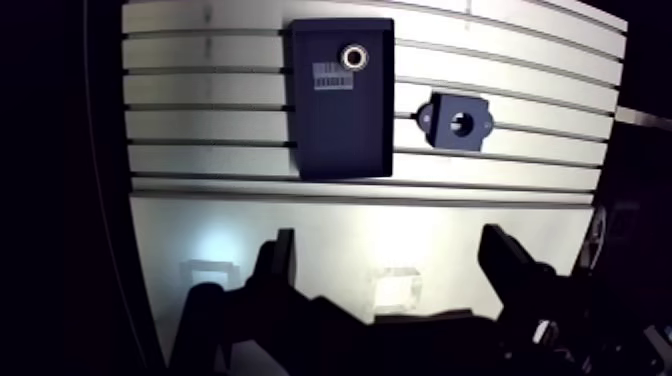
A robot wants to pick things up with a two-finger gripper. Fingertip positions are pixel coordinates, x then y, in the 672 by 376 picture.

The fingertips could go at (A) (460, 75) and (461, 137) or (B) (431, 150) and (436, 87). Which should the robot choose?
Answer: B

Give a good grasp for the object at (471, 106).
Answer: [[452, 151], [453, 89]]

